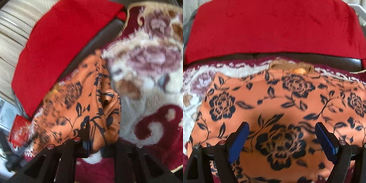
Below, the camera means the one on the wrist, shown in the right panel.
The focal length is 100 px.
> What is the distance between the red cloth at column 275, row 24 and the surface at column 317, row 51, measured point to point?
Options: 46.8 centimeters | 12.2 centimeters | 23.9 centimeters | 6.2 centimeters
23.9 centimeters
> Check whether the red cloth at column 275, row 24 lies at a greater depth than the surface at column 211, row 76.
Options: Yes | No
Yes
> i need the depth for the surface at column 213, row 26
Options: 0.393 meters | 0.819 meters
0.393 meters
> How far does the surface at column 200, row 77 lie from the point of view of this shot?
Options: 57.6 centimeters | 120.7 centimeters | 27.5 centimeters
27.5 centimeters
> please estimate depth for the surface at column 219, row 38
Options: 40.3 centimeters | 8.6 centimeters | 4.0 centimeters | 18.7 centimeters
40.3 centimeters
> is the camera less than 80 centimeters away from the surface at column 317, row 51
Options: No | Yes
Yes
